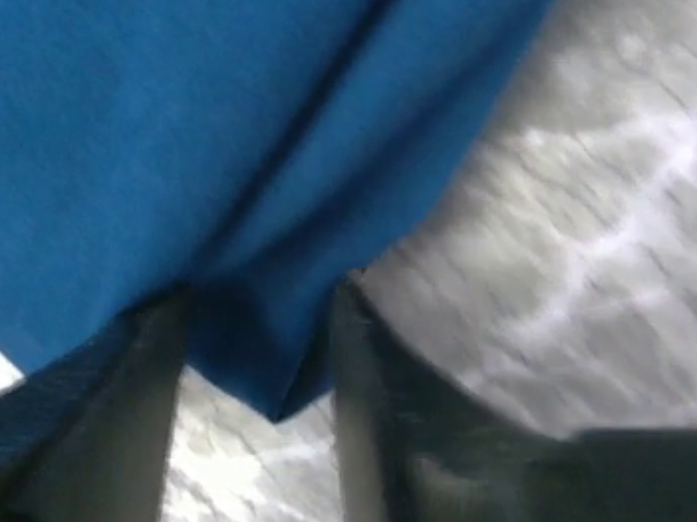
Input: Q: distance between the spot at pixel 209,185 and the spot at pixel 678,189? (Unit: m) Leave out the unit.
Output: 0.083
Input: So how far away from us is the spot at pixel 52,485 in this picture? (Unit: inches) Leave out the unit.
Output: 2.5
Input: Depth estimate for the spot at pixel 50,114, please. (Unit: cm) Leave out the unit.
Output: 11.8
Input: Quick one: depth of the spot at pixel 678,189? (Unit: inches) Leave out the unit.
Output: 5.5
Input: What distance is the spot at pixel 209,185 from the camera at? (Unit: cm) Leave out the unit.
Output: 11.4
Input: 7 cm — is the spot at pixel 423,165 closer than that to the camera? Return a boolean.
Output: False
